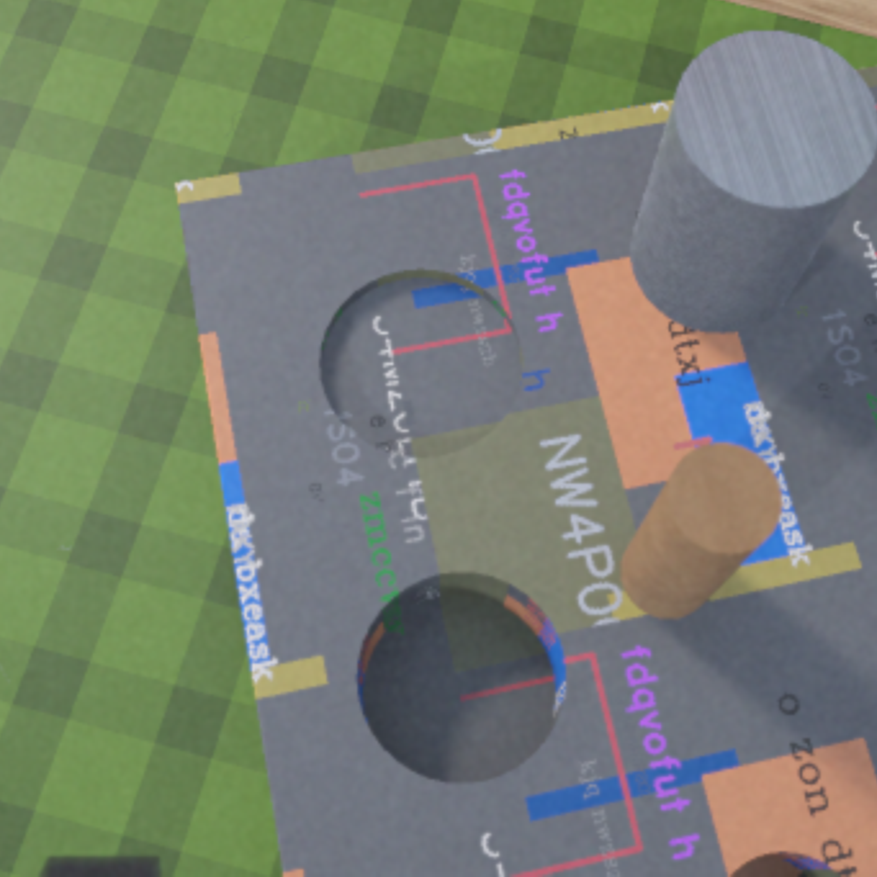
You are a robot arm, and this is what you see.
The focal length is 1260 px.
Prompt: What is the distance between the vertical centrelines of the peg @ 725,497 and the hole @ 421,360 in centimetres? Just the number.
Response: 6

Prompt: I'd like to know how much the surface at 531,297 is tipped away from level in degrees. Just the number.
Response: 0

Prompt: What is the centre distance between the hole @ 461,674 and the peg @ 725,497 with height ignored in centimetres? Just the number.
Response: 4

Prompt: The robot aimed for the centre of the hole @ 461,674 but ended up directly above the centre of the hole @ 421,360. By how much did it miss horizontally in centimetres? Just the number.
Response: 6

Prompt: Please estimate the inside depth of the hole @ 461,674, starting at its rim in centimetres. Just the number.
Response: 2

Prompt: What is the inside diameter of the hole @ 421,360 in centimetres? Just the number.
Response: 4

